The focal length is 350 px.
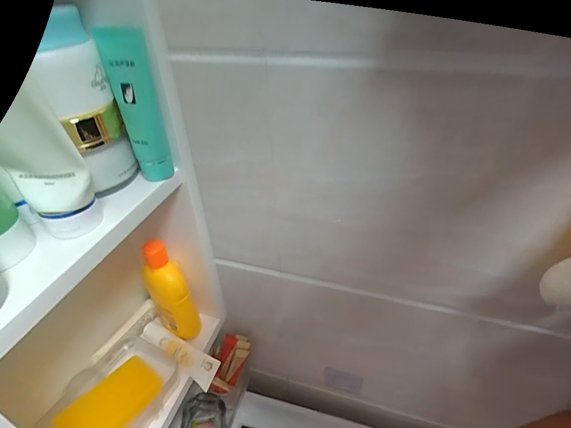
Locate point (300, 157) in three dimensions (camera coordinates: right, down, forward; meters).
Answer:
(0.017, -0.062, 0.385)

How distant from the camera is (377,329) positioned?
514mm

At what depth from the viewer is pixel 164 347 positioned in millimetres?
409

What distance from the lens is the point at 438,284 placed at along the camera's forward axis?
42.9cm

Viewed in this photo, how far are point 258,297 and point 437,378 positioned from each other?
0.30 metres

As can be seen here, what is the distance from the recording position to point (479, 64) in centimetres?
27.5

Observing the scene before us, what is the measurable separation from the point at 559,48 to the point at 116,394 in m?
0.51

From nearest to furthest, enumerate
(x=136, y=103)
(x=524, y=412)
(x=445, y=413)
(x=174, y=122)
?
(x=136, y=103) < (x=174, y=122) < (x=524, y=412) < (x=445, y=413)

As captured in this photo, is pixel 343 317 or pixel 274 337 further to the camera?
pixel 274 337

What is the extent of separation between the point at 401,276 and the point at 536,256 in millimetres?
143

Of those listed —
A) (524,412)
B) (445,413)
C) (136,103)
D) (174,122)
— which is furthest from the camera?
(445,413)

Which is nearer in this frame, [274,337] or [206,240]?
[206,240]

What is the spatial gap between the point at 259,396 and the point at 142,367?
0.40 meters

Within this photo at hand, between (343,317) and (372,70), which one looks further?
(343,317)

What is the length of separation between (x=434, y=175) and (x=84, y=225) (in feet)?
1.04

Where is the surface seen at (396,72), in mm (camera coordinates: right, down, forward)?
(99, -126, 309)

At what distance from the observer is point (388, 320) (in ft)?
1.62

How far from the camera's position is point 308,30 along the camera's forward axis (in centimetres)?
29.1

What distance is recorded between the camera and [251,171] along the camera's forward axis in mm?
414

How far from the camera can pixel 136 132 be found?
0.936 feet

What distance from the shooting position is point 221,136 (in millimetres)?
399

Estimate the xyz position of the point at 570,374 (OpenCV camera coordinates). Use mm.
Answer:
(365, 206, 443)

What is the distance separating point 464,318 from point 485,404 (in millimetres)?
196
